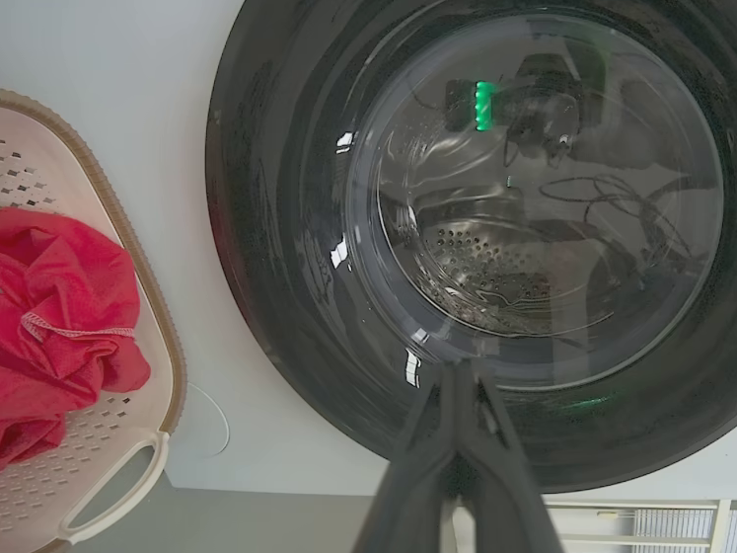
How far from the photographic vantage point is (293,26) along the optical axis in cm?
32.1

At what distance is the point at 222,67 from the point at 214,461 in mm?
411

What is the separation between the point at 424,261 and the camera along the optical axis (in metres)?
0.414

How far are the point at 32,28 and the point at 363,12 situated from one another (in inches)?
10.55

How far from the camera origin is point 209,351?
1.620 ft

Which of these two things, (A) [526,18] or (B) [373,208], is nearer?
(A) [526,18]

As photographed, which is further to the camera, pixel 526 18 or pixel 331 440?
pixel 331 440

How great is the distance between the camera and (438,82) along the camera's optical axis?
1.140 feet

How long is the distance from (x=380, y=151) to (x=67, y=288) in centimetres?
22.2

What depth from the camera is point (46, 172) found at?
39.5 cm

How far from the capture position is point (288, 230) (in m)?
0.383

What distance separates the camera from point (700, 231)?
1.019 ft

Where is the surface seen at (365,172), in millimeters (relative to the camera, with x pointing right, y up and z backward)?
(-1, 82, -393)

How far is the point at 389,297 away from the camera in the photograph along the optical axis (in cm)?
43.1

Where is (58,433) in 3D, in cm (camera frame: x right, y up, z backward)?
(-23.5, -12.1, -41.6)

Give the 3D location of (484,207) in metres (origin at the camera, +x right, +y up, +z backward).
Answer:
(0.093, 0.055, -0.380)

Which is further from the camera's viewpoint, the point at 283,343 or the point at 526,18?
the point at 283,343

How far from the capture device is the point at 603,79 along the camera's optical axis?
0.307 metres

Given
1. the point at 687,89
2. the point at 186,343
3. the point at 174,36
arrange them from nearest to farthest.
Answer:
the point at 687,89
the point at 174,36
the point at 186,343

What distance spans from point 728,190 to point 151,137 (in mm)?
431

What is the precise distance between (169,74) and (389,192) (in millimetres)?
180

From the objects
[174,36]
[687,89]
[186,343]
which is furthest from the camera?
[186,343]

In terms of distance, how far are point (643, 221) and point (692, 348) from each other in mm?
104
